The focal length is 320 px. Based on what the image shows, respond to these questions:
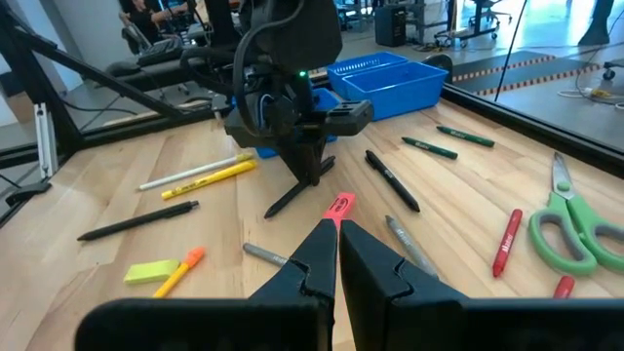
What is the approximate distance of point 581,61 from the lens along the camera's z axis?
3015mm

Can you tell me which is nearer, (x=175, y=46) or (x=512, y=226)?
(x=512, y=226)

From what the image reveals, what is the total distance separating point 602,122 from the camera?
80.27 inches

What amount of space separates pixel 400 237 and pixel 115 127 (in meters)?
0.676

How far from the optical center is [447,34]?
4349 millimetres

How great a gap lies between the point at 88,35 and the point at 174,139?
5.461 meters

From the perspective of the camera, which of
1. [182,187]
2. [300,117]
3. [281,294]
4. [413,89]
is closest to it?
[281,294]

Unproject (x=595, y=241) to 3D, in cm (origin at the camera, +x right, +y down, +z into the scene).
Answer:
(22.5, 4.9, 24.7)

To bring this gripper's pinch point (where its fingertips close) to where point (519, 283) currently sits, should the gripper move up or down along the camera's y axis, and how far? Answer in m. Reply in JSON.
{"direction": "down", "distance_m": 0.061}

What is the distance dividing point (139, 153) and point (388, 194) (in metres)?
0.476

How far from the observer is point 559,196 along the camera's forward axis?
29.9 centimetres

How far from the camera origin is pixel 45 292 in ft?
1.034

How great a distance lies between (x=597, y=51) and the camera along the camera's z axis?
3.159 m

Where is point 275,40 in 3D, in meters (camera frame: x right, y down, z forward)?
(-0.027, -0.107, 0.245)

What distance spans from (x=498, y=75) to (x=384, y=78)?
3.135m

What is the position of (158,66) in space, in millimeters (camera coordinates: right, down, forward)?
(-507, -375, 1055)

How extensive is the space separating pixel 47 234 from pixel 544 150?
2.083 ft

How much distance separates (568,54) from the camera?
128.09 inches

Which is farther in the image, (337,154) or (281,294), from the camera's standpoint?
(337,154)

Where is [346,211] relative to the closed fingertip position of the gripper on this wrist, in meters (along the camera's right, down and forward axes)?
(0.029, 0.016, 0.230)

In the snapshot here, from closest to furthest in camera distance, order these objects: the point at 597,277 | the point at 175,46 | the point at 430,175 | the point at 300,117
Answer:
the point at 597,277
the point at 300,117
the point at 430,175
the point at 175,46

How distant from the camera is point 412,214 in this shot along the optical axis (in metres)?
0.324

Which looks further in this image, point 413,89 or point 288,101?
point 413,89

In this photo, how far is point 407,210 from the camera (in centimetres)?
33.0

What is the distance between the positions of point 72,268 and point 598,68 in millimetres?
3899

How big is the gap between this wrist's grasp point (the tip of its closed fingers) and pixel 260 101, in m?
0.224

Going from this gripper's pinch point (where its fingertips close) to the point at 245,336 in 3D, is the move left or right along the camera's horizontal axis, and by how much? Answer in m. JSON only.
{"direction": "left", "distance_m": 0.018}
